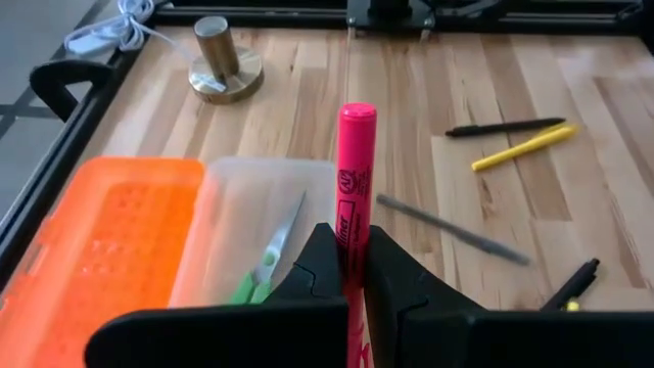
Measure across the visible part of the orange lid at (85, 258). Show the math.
Actual size ≈ 12.8 cm
Edges: (32, 243), (173, 284)
Size in pixels = √((173 - 32)² + (284 - 243)²) = 147 px
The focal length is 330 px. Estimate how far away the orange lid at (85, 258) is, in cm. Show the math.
Distance from the camera = focal length × actual size / size in pixels = 330 × 12.8 / 147 = 28.7 cm
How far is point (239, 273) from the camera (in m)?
0.306
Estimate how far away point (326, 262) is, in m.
0.078
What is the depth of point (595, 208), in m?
0.333
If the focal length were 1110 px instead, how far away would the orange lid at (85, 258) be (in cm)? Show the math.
Distance from the camera = focal length × actual size / size in pixels = 1110 × 12.8 / 147 = 96.7 cm
